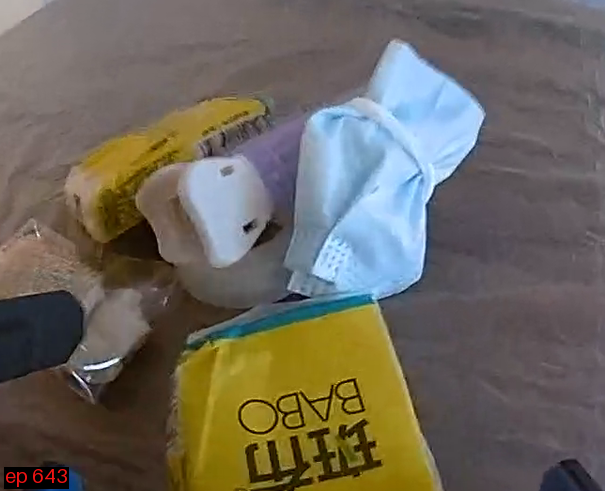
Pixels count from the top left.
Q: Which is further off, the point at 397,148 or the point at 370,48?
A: point at 370,48
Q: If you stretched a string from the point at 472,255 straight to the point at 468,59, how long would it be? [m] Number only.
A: 0.148
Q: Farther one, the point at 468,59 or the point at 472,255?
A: point at 468,59
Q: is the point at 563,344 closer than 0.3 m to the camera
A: yes
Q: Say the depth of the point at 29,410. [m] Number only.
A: 0.162
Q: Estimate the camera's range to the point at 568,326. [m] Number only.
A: 0.167
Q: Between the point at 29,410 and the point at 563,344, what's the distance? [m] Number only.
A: 0.166
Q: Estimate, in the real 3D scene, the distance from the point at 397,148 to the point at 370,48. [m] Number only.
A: 0.169
